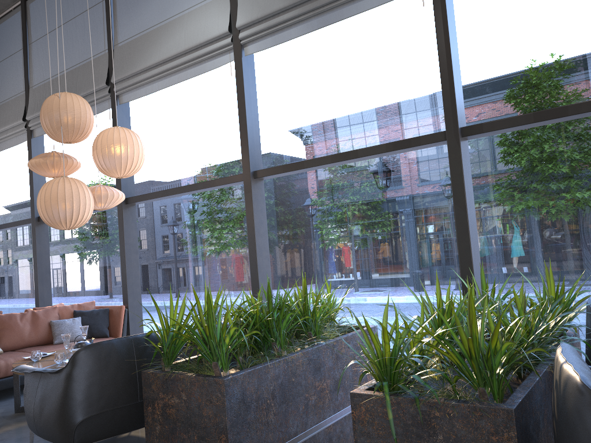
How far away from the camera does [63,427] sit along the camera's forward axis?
3014 mm

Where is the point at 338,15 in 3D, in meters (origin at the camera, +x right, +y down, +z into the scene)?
(0.38, -1.81, 4.50)

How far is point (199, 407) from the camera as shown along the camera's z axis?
2.86m

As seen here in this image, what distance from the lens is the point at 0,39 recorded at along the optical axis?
8.13 m

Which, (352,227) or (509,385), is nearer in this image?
(509,385)

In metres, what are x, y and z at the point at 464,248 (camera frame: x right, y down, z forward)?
(1.26, 0.20, 3.82)

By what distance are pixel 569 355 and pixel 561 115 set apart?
7.21ft

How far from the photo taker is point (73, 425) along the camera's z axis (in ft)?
9.85

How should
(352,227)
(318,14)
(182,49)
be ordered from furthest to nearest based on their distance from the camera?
1. (352,227)
2. (182,49)
3. (318,14)

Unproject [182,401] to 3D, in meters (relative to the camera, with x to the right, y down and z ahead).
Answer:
(-0.65, 1.03, 2.94)

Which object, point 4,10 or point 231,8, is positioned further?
point 4,10

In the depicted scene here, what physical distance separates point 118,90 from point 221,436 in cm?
482

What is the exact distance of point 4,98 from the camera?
316 inches

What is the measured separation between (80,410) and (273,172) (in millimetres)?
2703

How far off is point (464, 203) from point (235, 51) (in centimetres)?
280

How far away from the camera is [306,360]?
11.1 feet

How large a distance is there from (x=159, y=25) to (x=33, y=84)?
9.23 feet

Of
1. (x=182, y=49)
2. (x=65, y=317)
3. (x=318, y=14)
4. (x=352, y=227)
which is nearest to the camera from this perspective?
(x=318, y=14)

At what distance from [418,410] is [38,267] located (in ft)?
22.2

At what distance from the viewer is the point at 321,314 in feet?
12.4

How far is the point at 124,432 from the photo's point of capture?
3189 millimetres

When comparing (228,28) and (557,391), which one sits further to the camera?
(228,28)

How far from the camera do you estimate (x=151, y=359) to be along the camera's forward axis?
334 centimetres
